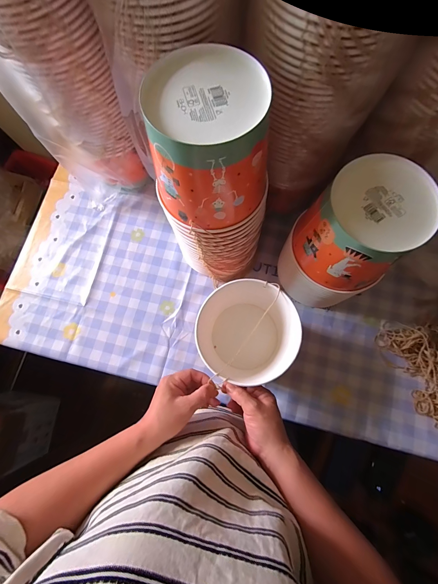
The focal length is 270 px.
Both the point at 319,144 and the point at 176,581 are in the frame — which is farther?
the point at 319,144

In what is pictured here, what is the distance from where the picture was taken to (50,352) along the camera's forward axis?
55.7 centimetres

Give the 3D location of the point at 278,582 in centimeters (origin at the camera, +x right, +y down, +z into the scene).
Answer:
(4.3, 21.2, 19.5)

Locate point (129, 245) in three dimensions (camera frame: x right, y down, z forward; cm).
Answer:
(-20.5, -10.6, 61.4)

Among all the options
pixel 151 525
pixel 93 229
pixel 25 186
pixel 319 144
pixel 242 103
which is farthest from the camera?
pixel 25 186

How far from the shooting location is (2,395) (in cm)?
117.4

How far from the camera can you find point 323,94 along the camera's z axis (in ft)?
0.99

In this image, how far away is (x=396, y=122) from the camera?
35.5cm

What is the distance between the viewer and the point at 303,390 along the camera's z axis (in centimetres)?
52.1

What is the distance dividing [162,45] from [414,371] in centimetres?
64.9

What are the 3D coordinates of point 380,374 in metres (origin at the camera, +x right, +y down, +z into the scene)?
(0.315, 0.160, 0.519)

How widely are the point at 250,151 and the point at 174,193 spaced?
4.13 inches

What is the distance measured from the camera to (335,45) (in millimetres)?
255

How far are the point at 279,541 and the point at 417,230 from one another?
34.9 centimetres

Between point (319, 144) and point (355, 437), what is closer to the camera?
point (319, 144)

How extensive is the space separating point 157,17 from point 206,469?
0.47m

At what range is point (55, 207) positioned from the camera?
0.65 m

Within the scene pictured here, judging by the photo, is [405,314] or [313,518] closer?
[313,518]

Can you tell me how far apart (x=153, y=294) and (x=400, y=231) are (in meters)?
0.45

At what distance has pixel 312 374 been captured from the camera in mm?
527

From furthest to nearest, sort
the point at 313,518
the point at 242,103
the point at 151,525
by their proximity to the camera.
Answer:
1. the point at 313,518
2. the point at 242,103
3. the point at 151,525

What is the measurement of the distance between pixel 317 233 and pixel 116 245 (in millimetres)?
449

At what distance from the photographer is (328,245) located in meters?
0.35
